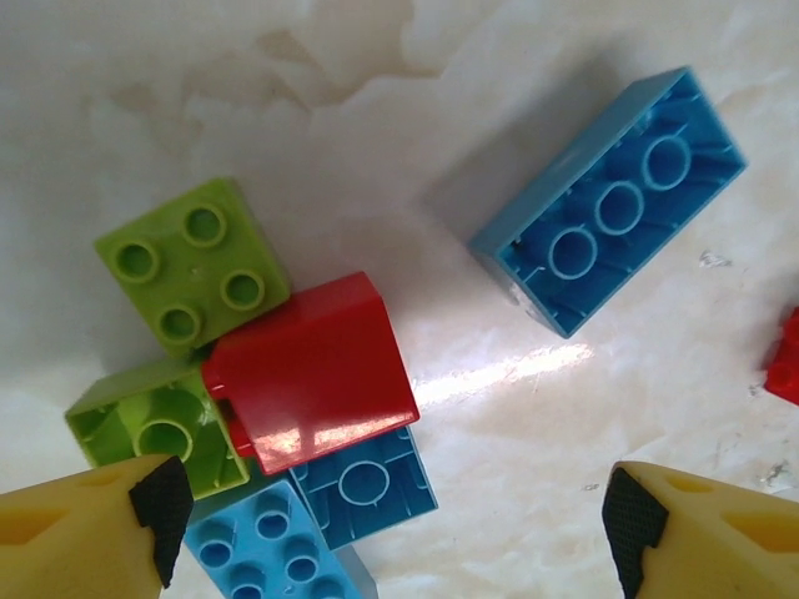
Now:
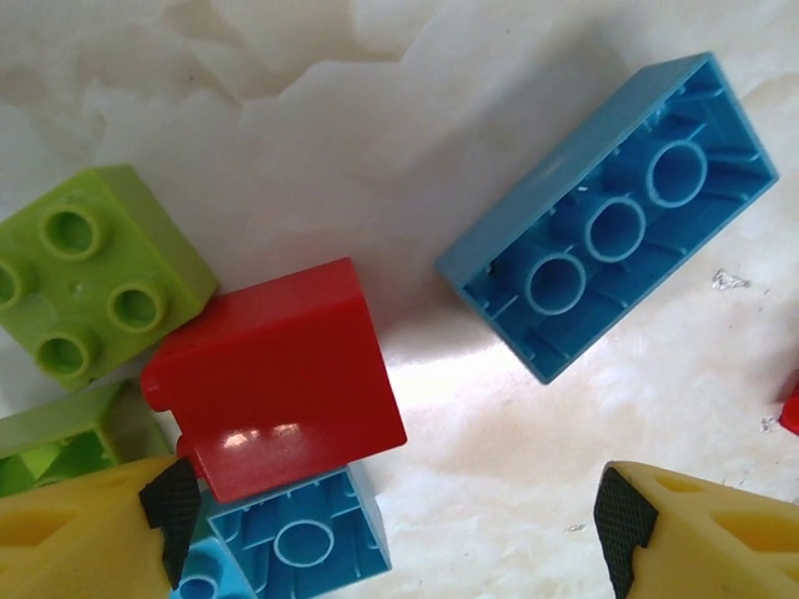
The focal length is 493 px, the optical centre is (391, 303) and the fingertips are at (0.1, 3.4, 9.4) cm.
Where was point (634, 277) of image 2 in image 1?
[636, 249]
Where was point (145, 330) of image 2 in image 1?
[248, 308]
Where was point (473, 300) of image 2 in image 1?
[507, 265]
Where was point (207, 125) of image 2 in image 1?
[284, 129]
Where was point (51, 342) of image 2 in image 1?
[170, 313]
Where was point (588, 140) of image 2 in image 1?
[592, 138]
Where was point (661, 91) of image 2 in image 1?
[649, 98]
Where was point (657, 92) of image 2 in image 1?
[646, 99]
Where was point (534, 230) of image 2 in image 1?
[554, 208]
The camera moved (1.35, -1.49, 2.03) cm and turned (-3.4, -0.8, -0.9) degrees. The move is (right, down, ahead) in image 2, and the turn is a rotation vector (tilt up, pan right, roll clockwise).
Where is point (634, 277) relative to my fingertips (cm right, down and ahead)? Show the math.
In image 1: (636, 249)
Lens distortion: small
Without the rotation = (636, 249) rotated by (3.4, 0.8, 0.9) degrees = (648, 223)
Disparity in y = 223 - 277 = -54 px
Pixels from centre = 223 - 303 = -80 px
Depth = (focal length × move down - pixels from centre × move ahead) / disparity = (493 × (-1.49) - (-80) × 2.03) / (-54) = (-734.57 - (-162.4)) / (-54) = -572.17 / (-54) = 10.6 cm
Right of the camera = (x - centre x) × depth / focal length = (634 - 391) × 10.6 / 493 = 5.2 cm
Down from the camera = (y - centre y) × depth / focal length = (277 - 303) × 10.6 / 493 = -0.6 cm
From the fingertips = (right, down, depth) - fingertips = (5.2, -0.6, 10.6) - (0.1, 3.4, 9.4) = (5.1, -4.0, 1.2) cm
Would the fingertips close on that exact spot? no
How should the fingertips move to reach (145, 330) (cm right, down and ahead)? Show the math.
In image 1: (248, 308)
Lens distortion: small
Without the rotation = (248, 308) rotated by (3.4, 0.8, 0.9) degrees = (255, 277)
Disparity in x = 255 - 145 = 110 px
Pixels from centre = 255 - 391 = -136 px
Depth = (focal length × move right - pixels from centre × move ahead) / disparity = (493 × 1.35 - (-136) × 2.03) / 110 = (665.55 - (-276.08)) / 110 = 941.63 / 110 = 8.6 cm
Right of the camera = (x - centre x) × depth / focal length = (145 - 391) × 8.6 / 493 = -4.3 cm
Down from the camera = (y - centre y) × depth / focal length = (330 - 303) × 8.6 / 493 = 0.5 cm
From the fingertips = (right, down, depth) - fingertips = (-4.3, 0.5, 8.6) - (0.1, 3.4, 9.4) = (-4.4, -2.9, -0.8) cm
Would the fingertips close on that exact spot? no
